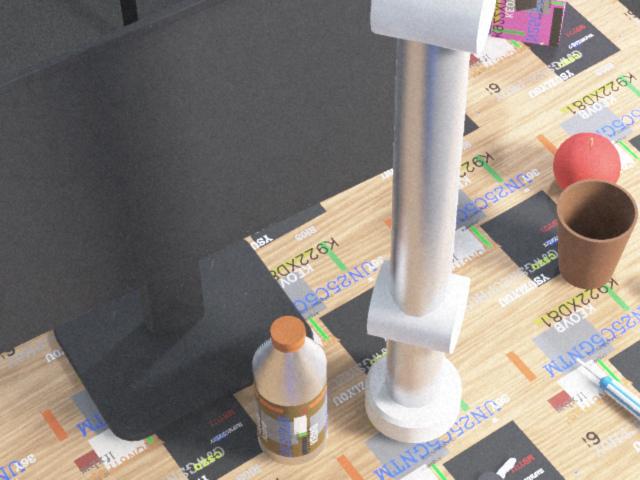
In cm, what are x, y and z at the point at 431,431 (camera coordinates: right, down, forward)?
(10.4, 17.8, 152.1)

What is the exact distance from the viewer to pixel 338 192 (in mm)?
1572

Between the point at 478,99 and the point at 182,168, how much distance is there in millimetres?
493

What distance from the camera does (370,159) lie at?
5.122 feet

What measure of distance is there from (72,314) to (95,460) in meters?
0.147

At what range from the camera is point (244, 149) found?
1.445m

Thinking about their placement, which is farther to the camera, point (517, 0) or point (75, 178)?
point (517, 0)

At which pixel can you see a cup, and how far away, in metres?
[596,220], 1.644 metres

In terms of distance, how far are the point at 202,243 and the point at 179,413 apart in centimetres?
16.7

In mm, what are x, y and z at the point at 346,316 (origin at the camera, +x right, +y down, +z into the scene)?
(26, 76, 1626)

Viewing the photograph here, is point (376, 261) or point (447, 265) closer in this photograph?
point (447, 265)

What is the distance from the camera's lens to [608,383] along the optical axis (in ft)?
5.113

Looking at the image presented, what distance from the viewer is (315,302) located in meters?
1.637

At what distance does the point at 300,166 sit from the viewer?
1508 mm

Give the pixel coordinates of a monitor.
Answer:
(178, 187)

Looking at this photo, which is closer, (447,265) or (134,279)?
(447,265)

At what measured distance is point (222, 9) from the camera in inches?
51.21

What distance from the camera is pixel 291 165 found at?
1499mm

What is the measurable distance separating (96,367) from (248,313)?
0.519 ft
